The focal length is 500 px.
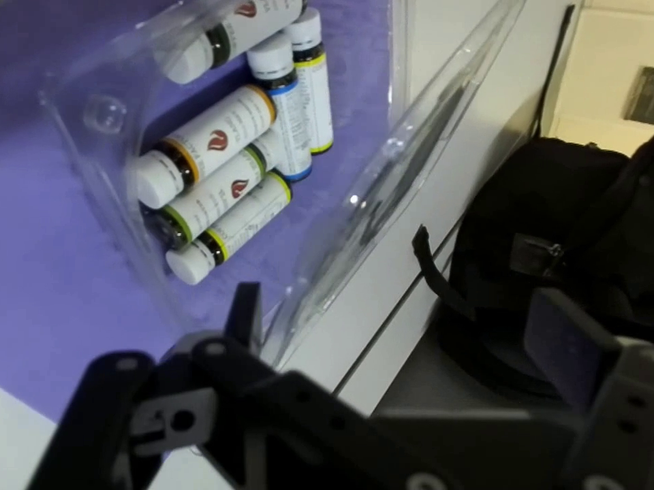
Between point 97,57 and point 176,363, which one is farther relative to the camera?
point 97,57

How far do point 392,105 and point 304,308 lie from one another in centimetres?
18.5

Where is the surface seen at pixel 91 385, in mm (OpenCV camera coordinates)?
(-47, 28, 98)

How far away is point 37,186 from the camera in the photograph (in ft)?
0.61

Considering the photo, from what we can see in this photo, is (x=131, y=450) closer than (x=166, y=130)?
Yes

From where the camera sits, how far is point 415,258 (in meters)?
0.64

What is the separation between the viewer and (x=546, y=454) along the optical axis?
0.09 m

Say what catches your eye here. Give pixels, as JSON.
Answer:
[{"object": "lid", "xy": [368, 203]}]

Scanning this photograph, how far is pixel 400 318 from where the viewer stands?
0.68m

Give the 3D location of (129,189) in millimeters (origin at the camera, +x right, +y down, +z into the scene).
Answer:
(-86, -24, 214)

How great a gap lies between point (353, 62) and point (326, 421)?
0.993 feet

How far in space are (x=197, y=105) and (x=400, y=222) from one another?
338mm

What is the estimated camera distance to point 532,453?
8.9 centimetres

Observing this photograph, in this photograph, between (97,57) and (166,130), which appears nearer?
(97,57)

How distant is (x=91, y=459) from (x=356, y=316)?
1.508ft

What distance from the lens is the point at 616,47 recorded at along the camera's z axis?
4020mm

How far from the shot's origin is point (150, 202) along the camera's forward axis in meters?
0.21

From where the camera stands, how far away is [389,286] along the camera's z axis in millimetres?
588
